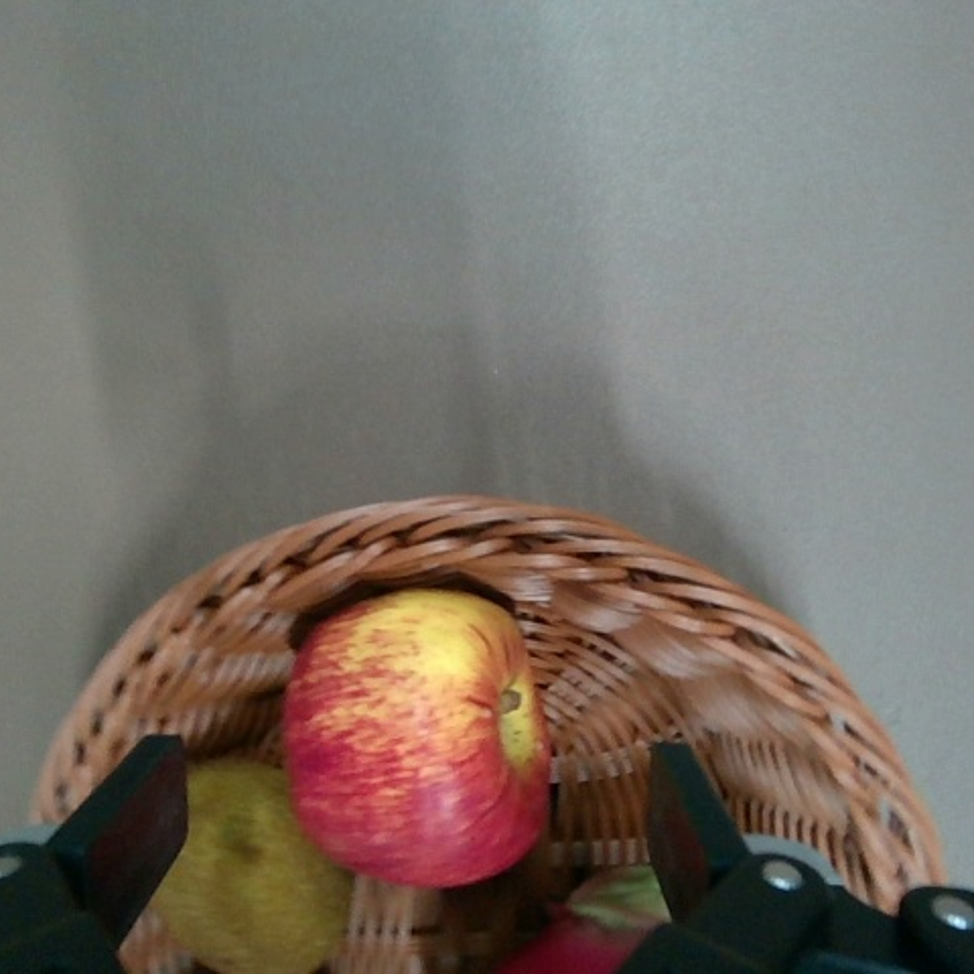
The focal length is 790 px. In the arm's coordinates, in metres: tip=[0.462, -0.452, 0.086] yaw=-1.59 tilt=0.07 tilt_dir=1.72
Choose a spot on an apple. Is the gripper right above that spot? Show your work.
Apple: at (419, 733)
Where the gripper would land: (423, 773)
Error right in the image ~ -0.001 m
Error up in the image ~ 0.009 m
Image right, in the arm's axes = (cos(yaw), sin(yaw)) = (cos(-1.59), sin(-1.59)) = (-0.019, -1.000)
Image up, in the arm's axes = (-sin(yaw), cos(yaw)) = (1.000, -0.019)
Move = error right * image right + error up * image up = -0.001 * (-0.019, -1.000) + 0.009 * (1.000, -0.019) = (0.009, 0.001) m
Goal = tip + move = (0.462, -0.452) + (0.009, 0.001) = (0.471, -0.451) m
Length of the move = sqrt(0.009**2 + 0.001**2) = 0.009 m
Lined up (within 0.02 m)? 0.009 < 0.02, so yes
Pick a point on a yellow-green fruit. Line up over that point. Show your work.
Yellow-green fruit: at (242, 875)
Where the gripper would land: (423, 773)
Error right in the image ~ -0.050 m
Error up in the image ~ -0.037 m
Image right, in the arm's axes = (cos(yaw), sin(yaw)) = (cos(-1.59), sin(-1.59)) = (-0.019, -1.000)
Image up, in the arm's axes = (-sin(yaw), cos(yaw)) = (1.000, -0.019)
Move = error right * image right + error up * image up = -0.050 * (-0.019, -1.000) + (-0.037) * (1.000, -0.019) = (-0.036, 0.051) m
Goal = tip + move = (0.462, -0.452) + (-0.036, 0.051) = (0.426, -0.401) m
Length of the move = sqrt((-0.036)**2 + 0.051**2) = 0.062 m
Lined up before moving (within 0.02 m)? 0.062 >= 0.02, so no
